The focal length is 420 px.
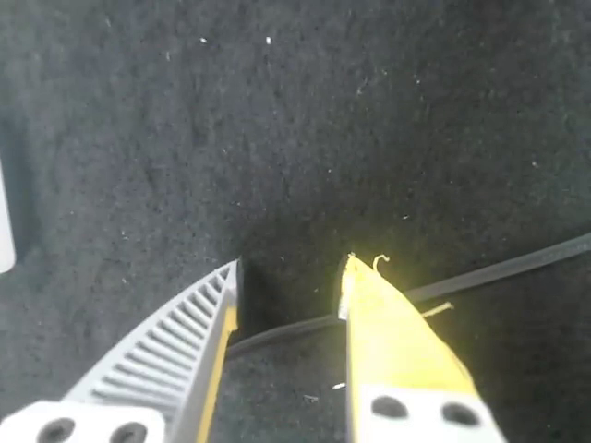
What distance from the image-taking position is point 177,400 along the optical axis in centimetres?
7.3

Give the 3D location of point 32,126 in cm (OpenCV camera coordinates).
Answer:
(-7.4, -2.6, 12.4)

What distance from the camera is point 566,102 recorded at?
0.126 m

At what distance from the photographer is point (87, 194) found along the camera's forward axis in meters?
0.126

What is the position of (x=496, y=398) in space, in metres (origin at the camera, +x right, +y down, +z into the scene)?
(0.065, 0.057, 0.131)

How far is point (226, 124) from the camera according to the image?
0.125m

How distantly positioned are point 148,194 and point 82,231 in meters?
0.023

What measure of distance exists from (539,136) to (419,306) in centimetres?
6.3

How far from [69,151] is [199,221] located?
0.142ft

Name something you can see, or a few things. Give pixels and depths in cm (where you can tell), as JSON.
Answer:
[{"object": "black mat", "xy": [278, 112], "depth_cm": 12.5}, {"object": "thin black cable", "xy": [498, 269]}]

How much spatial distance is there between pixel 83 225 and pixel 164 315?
0.166 ft

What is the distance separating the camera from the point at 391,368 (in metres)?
0.082

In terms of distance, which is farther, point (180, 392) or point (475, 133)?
point (475, 133)

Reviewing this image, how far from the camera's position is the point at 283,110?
12.5 cm

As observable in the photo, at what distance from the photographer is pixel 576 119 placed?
0.127m

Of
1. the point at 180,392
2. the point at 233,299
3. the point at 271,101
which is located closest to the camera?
the point at 180,392

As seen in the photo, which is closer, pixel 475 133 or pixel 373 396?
pixel 373 396

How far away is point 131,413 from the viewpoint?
6.6 cm
